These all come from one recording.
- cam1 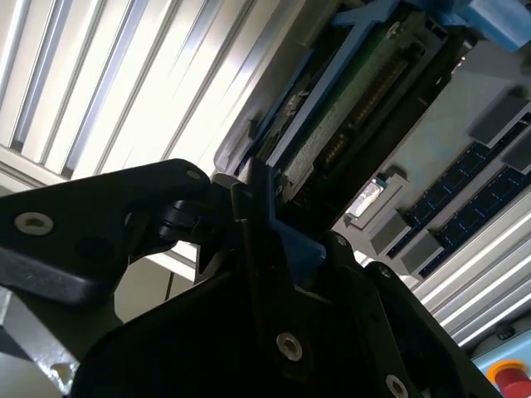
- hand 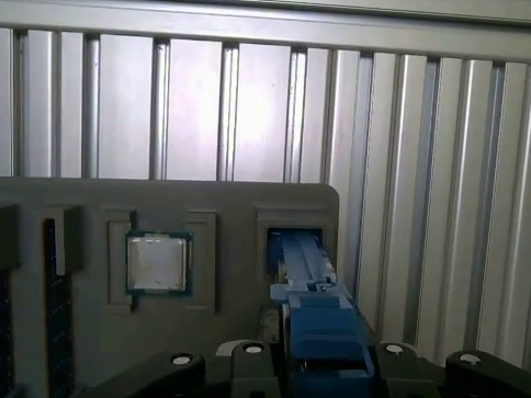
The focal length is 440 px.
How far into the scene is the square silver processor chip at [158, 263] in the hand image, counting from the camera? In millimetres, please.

239 mm

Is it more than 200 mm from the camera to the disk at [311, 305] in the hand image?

no

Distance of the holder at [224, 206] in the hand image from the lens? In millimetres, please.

247 mm

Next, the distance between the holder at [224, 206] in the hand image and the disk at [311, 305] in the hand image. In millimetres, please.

114 mm

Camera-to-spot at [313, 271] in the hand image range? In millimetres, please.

181 mm

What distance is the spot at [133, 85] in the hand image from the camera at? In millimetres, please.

247 mm

